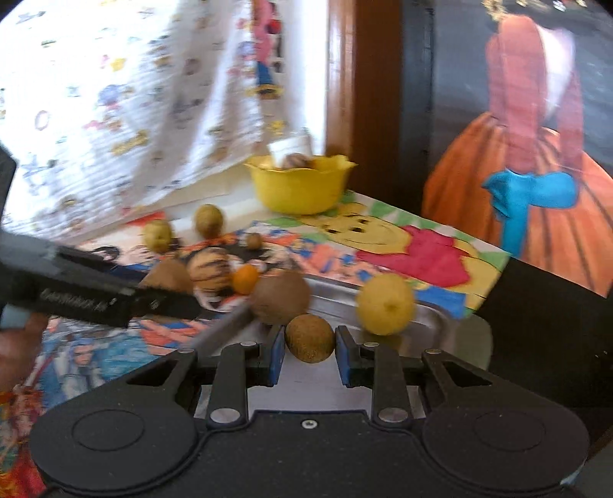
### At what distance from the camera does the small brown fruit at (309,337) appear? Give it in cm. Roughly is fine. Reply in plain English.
The depth is 13 centimetres.

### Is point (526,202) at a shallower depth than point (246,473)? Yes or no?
No

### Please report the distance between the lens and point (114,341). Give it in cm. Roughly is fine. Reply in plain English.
Roughly 23 centimetres.

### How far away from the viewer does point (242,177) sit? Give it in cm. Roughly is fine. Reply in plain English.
Point (242,177) sits about 60 centimetres away.

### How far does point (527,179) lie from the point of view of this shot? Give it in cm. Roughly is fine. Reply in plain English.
51 centimetres or so.

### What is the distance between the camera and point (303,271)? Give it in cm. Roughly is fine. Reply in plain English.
Looks like 36 centimetres.

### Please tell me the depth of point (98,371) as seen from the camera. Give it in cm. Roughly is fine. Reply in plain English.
That's 19 centimetres.

